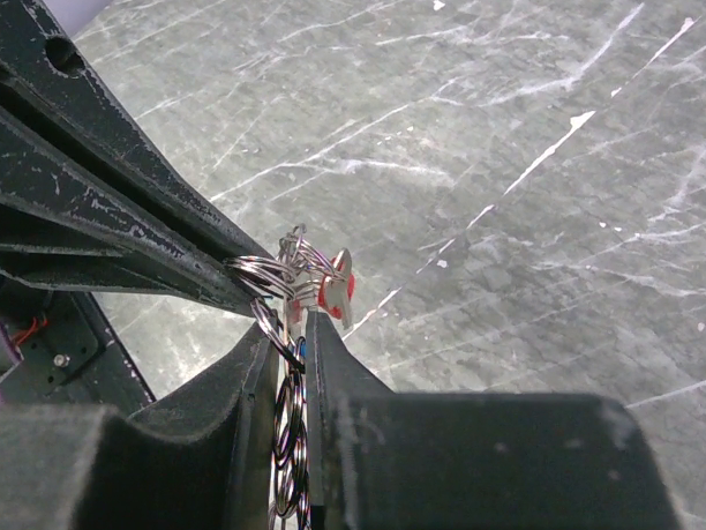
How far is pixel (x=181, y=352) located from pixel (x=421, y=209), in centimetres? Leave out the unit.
24.0
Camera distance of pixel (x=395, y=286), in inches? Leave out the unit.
16.1
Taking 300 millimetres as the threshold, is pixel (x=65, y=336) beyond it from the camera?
yep
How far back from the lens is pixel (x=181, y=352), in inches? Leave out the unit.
16.8
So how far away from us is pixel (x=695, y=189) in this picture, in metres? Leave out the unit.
0.387
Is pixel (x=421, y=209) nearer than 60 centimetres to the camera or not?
yep
